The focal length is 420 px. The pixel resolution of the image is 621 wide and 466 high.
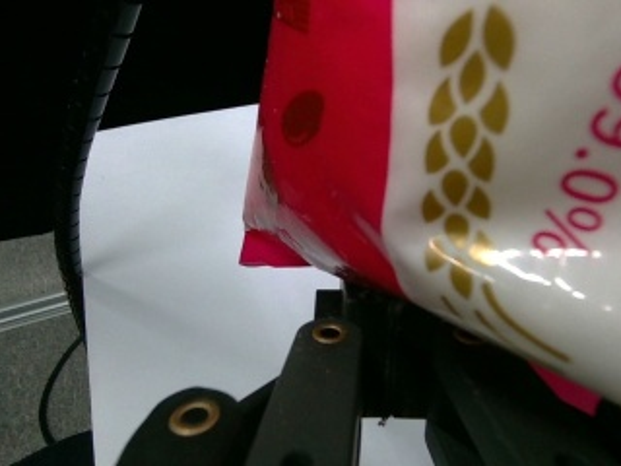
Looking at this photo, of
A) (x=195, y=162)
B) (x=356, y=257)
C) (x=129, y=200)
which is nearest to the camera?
(x=356, y=257)

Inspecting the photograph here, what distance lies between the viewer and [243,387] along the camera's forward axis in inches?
7.32

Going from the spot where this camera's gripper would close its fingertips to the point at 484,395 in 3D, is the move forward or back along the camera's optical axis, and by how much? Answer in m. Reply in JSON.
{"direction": "back", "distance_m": 0.054}

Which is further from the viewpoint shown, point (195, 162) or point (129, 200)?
point (195, 162)

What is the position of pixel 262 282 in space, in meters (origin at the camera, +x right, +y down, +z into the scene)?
(-0.026, 0.027, 0.236)

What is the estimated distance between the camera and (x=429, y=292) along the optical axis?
0.058 m

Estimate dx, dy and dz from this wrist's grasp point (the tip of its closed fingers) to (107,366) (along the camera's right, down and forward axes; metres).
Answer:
(-0.108, 0.055, 0.086)

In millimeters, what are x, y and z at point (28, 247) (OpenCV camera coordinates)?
(-822, 42, 1269)

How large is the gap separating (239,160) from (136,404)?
20.6 cm

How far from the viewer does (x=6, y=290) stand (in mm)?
1139

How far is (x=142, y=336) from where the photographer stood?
21.0cm

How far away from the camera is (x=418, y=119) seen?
0.054 metres

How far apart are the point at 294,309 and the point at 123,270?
4.08 inches

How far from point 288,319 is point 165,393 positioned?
0.064 metres

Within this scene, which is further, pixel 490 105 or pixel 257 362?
pixel 257 362

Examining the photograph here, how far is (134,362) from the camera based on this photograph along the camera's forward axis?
19.9 centimetres

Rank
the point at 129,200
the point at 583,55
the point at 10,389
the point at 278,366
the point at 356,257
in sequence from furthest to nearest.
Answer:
1. the point at 10,389
2. the point at 129,200
3. the point at 278,366
4. the point at 356,257
5. the point at 583,55

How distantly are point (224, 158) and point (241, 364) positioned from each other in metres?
0.196

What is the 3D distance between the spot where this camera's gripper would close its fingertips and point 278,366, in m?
0.103

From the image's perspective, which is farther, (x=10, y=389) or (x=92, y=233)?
(x=10, y=389)

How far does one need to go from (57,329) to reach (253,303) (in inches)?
39.84

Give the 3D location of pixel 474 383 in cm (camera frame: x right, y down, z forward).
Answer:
(2.4, 2.2, 6.1)

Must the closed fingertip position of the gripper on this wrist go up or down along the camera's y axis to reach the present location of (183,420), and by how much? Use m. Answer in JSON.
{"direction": "down", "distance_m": 0.019}

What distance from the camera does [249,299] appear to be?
226 mm

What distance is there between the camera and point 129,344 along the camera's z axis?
0.207m

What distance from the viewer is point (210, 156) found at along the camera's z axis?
1.138 ft

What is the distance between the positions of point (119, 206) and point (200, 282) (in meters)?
0.102
